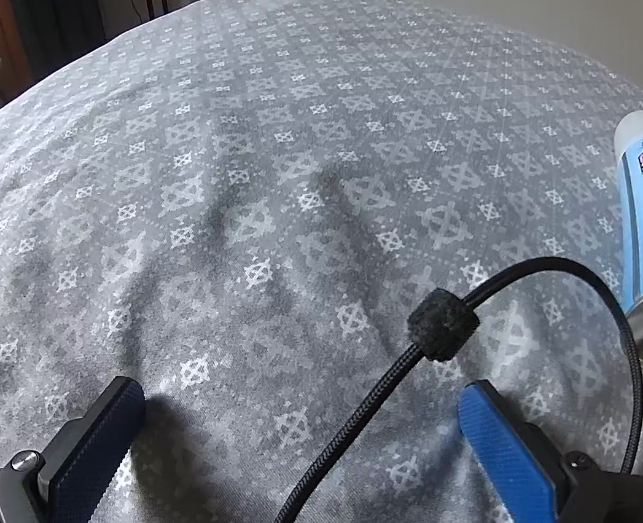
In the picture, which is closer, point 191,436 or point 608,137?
point 191,436

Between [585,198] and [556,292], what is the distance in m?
0.08

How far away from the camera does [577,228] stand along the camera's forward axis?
157mm

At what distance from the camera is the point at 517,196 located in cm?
16.9

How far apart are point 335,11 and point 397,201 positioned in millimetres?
344

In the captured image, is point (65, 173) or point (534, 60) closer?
point (65, 173)

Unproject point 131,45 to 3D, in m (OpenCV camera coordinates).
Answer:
(-0.227, -0.265, 0.362)

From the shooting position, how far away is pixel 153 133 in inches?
7.56

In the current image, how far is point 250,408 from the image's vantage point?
0.10 metres

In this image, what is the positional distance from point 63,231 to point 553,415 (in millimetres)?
210

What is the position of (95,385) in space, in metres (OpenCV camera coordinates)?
(-0.072, 0.040, 0.101)

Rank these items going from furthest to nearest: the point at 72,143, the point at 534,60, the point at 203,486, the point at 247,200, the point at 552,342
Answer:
1. the point at 534,60
2. the point at 72,143
3. the point at 247,200
4. the point at 552,342
5. the point at 203,486

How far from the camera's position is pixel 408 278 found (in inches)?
5.32

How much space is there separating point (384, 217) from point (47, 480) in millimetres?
145

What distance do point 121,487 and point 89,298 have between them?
0.235ft

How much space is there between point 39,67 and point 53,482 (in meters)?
2.03

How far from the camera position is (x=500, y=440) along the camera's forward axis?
0.08 m

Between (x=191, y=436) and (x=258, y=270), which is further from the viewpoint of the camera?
(x=258, y=270)

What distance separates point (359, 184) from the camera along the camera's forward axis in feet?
0.54

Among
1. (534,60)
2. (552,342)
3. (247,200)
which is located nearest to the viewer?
(552,342)

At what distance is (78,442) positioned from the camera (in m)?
0.07

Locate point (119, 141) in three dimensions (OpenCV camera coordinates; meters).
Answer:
(-0.118, -0.072, 0.191)

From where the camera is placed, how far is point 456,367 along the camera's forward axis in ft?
0.37
